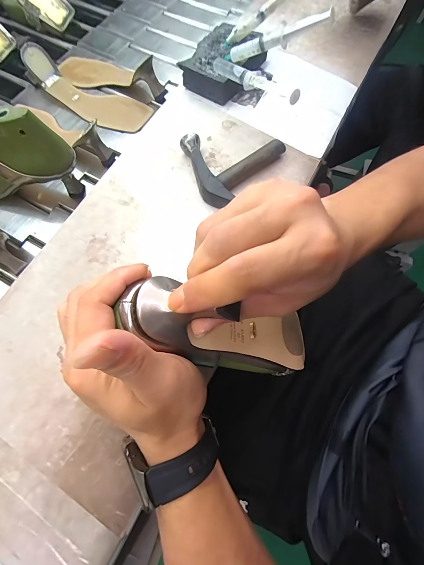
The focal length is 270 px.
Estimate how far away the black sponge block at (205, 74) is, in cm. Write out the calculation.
Edge pixels: (233, 25), (183, 84)
Real size ≈ 12.1 cm
Size in pixels = √((233 − 183)² + (84 − 25)²) = 77 px
Depth = focal length × real size ÷ size in pixels = 270 × 12.1 ÷ 77 = 42.4 cm
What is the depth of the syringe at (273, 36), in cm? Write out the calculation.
Edge pixels: (225, 58), (333, 14)
Real size ≈ 15.2 cm
Size in pixels = √((333 − 225)² + (58 − 14)²) = 117 px
Depth = focal length × real size ÷ size in pixels = 270 × 15.2 ÷ 117 = 35.1 cm
